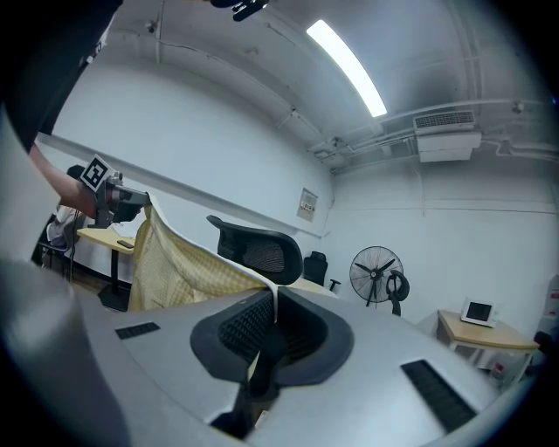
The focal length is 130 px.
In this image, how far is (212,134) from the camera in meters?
1.489

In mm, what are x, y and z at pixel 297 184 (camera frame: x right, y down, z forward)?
(322, -687, 2357)

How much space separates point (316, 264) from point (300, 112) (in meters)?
2.793

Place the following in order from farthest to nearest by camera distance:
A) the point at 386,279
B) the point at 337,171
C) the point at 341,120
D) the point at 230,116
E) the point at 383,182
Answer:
the point at 337,171 → the point at 383,182 → the point at 341,120 → the point at 230,116 → the point at 386,279

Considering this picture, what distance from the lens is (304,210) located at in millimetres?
2477

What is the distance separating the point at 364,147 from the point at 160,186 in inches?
126.89

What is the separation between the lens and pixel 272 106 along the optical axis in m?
1.795

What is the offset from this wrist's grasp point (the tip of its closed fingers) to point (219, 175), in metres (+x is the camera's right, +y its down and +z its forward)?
(-0.781, -0.661, 1.493)

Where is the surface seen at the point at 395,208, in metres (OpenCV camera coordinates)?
(1.949, -0.236, 1.815)

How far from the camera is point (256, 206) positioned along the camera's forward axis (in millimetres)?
1917

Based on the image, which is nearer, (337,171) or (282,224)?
(282,224)

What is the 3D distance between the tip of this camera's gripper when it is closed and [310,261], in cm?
256.1

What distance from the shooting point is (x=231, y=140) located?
1.649 metres

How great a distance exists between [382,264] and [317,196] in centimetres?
172.1

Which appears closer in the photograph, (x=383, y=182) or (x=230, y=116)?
(x=230, y=116)

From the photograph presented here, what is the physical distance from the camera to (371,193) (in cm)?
222.0

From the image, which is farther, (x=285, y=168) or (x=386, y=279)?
(x=285, y=168)

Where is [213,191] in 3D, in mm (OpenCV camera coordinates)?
(-848, -392, 1571)

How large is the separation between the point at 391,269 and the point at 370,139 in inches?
83.39

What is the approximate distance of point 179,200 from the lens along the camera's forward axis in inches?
54.22

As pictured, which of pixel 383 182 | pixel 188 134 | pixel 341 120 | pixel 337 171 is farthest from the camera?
pixel 337 171

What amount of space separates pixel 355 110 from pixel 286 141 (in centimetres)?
128.8

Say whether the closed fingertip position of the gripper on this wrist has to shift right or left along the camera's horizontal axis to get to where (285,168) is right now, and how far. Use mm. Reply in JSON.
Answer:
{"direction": "right", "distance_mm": 101}

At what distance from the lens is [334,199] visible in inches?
112.87

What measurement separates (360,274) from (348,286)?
0.463m

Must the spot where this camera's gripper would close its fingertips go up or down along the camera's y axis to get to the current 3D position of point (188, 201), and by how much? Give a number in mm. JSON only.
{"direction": "up", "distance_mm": 313}

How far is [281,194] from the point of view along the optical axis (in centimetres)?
216.4
